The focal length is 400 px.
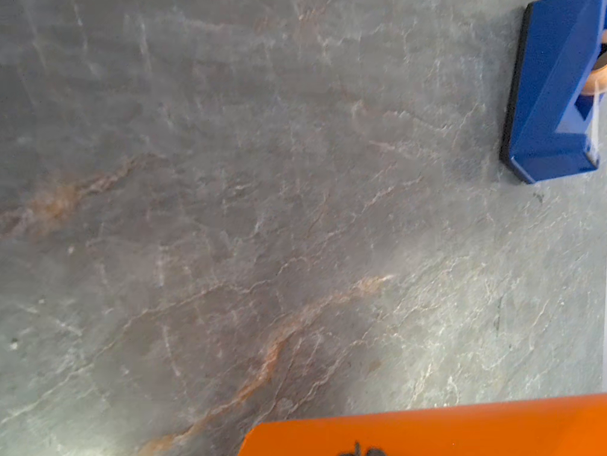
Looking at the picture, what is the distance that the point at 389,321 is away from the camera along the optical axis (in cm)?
26.4

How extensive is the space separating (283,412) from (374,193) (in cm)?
13.0

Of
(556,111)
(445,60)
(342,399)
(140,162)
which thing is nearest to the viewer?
(140,162)

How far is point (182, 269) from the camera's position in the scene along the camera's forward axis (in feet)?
0.601

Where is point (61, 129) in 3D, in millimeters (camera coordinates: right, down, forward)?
(-84, -32, 158)

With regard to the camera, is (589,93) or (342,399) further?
(589,93)

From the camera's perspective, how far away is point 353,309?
244mm

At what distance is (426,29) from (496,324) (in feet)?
0.798

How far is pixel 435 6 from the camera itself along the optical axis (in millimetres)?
287

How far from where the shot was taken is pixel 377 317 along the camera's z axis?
25.7 centimetres

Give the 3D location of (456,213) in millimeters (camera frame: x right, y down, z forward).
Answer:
(123, -10, 310)

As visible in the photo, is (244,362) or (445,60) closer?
(244,362)

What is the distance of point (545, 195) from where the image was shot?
414 mm

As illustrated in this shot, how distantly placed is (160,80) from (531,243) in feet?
1.227

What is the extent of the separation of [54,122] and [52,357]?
0.078 metres

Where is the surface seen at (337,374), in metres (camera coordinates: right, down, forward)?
(0.022, 0.081, 0.238)

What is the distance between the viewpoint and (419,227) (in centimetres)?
28.1

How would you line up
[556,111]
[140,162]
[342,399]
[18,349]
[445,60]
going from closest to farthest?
[18,349], [140,162], [342,399], [445,60], [556,111]

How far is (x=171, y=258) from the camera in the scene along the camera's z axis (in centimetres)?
18.0

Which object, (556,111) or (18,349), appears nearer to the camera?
(18,349)

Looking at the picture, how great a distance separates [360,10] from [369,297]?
161 mm

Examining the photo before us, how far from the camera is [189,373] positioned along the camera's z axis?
185 millimetres

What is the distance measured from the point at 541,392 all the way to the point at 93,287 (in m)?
0.462
